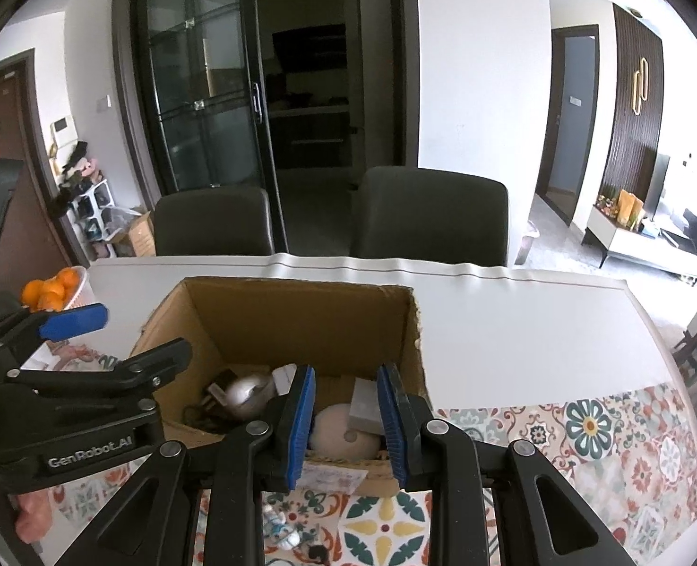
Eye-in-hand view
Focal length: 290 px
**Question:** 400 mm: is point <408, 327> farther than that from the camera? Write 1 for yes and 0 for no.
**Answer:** 0

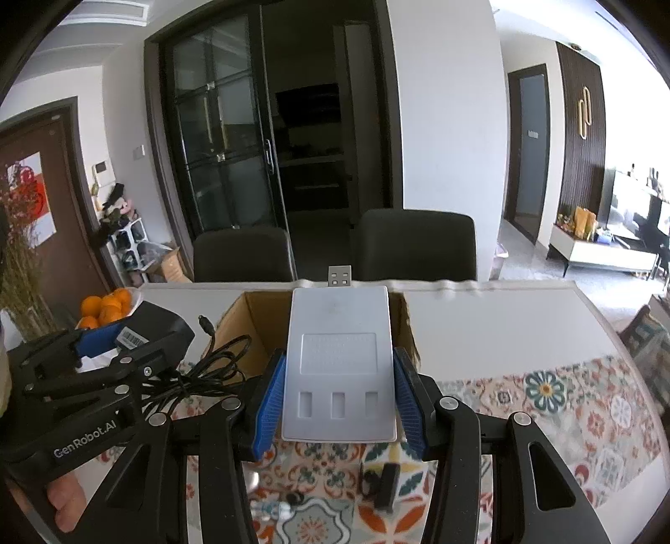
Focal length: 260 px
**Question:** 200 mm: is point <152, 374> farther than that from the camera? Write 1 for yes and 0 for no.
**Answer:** 0

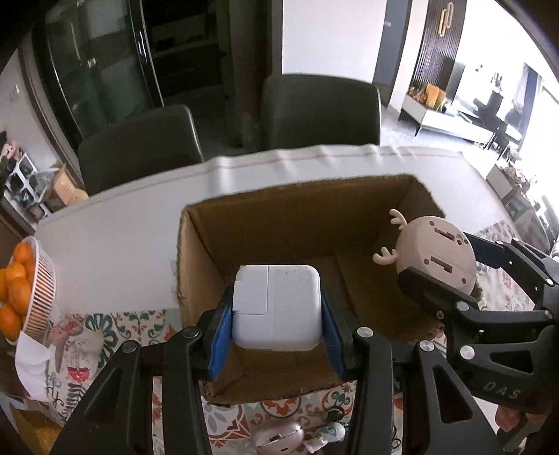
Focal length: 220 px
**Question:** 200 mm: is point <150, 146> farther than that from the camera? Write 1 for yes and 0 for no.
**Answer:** 1

